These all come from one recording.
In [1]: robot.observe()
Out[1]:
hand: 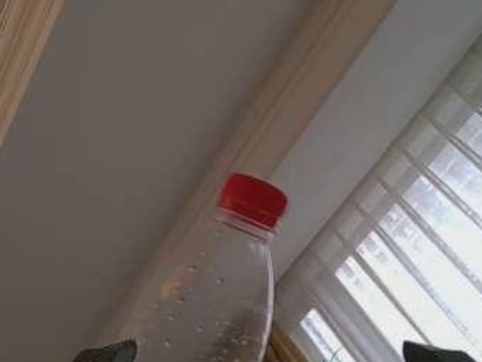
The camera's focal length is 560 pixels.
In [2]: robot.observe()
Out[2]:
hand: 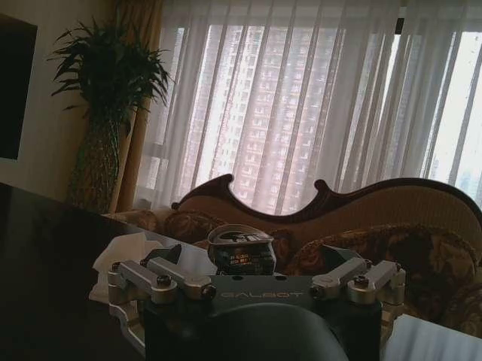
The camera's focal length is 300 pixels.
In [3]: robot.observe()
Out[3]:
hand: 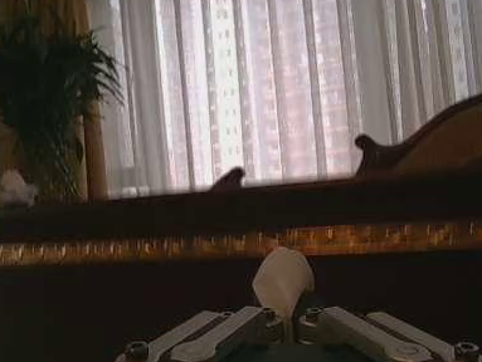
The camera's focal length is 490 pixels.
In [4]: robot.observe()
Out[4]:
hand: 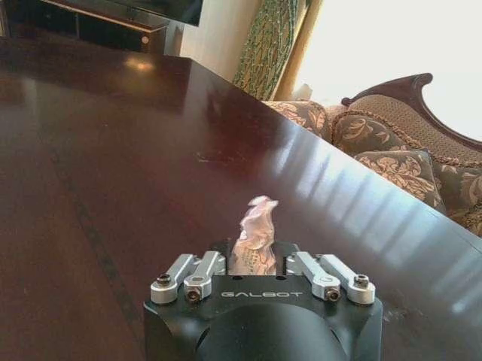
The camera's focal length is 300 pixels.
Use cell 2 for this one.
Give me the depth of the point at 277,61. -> Looks like 2.33 metres.
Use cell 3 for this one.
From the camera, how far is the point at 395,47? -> Roughly 2.43 metres from the viewpoint.
